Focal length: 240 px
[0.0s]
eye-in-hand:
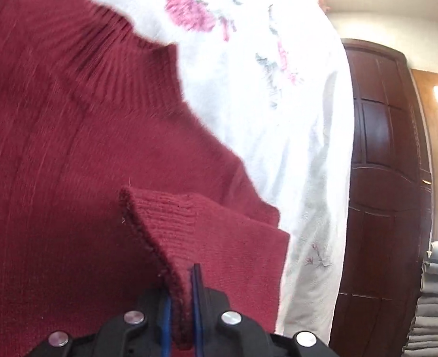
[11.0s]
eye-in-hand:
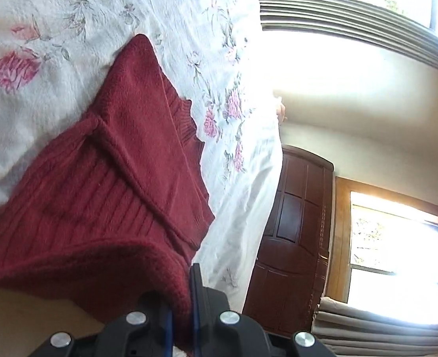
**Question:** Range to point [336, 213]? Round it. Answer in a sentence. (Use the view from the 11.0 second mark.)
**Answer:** Point [336, 213] appears at a camera distance of 162 centimeters.

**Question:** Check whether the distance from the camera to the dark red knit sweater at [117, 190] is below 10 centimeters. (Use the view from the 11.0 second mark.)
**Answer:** No

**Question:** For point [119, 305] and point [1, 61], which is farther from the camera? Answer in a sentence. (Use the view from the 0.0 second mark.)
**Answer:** In terms of distance to the camera, between point [119, 305] and point [1, 61] the larger belongs to point [119, 305].

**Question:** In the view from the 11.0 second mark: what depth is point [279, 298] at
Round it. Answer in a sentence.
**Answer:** The z-distance from the camera to point [279, 298] is 119 centimeters.

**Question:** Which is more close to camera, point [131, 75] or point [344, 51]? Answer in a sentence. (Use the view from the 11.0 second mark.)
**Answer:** Between point [344, 51] and point [131, 75], the nearer to the camera turns out to be point [131, 75].

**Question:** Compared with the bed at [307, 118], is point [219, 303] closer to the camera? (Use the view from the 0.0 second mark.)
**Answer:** Yes

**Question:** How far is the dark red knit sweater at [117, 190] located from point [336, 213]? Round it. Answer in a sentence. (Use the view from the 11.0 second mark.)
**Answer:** The distance from the dark red knit sweater at [117, 190] to point [336, 213] is 167 centimeters.

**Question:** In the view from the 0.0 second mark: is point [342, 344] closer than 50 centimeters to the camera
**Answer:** No

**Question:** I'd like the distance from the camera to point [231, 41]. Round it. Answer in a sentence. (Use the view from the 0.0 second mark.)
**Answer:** Point [231, 41] appears at a camera distance of 28 centimeters.

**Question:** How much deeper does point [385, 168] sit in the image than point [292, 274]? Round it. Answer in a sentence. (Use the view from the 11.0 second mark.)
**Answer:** With point [292, 274] set to zero depth, point [385, 168] sits at 56 centimeters.

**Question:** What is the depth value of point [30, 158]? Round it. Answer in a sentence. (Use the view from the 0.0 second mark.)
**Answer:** The range from the camera to point [30, 158] is 10 centimeters.

